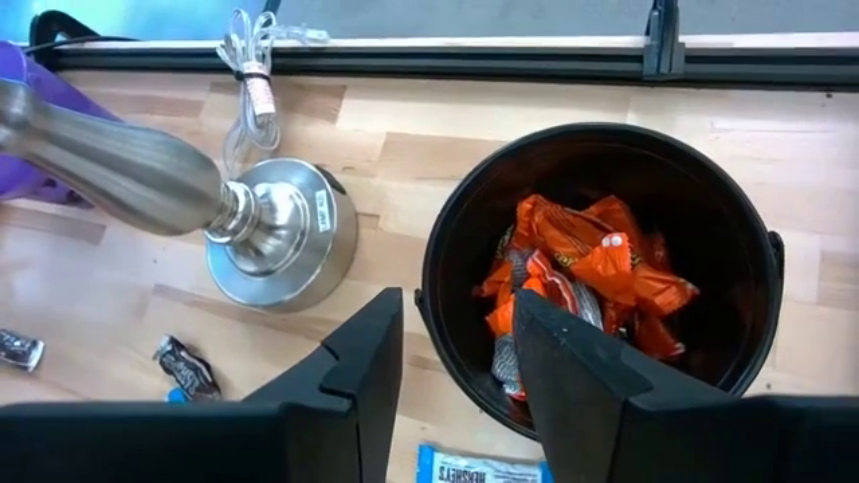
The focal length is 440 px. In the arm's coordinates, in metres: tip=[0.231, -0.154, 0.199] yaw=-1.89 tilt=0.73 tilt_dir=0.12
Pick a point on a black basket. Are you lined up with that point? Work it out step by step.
Black basket: at (732, 213)
Going straight down, the gripper lands at: (553, 347)
Offset right in the image ≈ 0.089 m
Offset up in the image ≈ 0.050 m
Image right, in the arm's axes = (cos(yaw), sin(yaw)) = (cos(-1.89), sin(-1.89)) = (-0.314, -0.949)
Image up, in the arm's axes = (-sin(yaw), cos(yaw)) = (0.949, -0.314)
Move = offset right × image right + offset up × image up = 0.089 × (-0.314, -0.949) + 0.050 × (0.949, -0.314) = (0.020, -0.100) m
Target = tip + move = (0.231, -0.154) + (0.020, -0.100) = (0.251, -0.254) m
Length of the move = √(0.020² + (-0.100)²) = 0.102 m
Lined up (within 0.02 m)? 0.102 ≥ 0.02, so no
